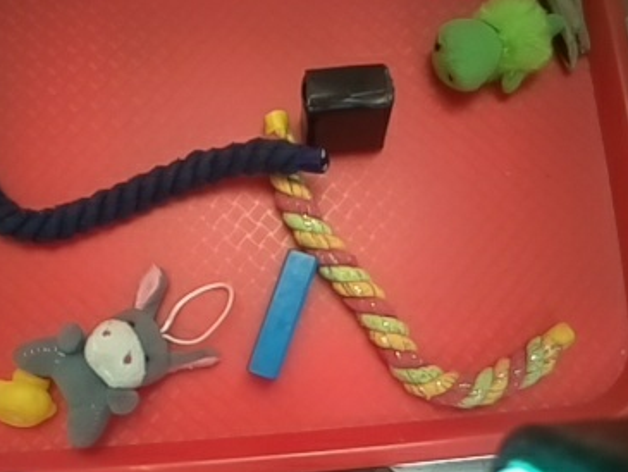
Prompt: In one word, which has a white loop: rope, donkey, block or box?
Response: Donkey

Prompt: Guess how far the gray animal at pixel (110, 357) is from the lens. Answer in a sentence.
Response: I'd estimate 257 mm.

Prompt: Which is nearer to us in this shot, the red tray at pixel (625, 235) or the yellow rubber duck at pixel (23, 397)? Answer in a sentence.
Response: It looks like the yellow rubber duck is nearer.

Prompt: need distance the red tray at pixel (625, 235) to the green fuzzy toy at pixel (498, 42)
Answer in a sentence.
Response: My estimate is 124 mm.

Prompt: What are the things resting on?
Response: They are resting on a red tray with a textured surface.

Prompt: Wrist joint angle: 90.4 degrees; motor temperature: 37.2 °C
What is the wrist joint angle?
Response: The wrist joint angle is 90.4 degrees.

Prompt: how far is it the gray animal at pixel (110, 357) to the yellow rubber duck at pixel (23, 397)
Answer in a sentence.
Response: The distance is about 52 mm.

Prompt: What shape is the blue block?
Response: a long rectangular bar

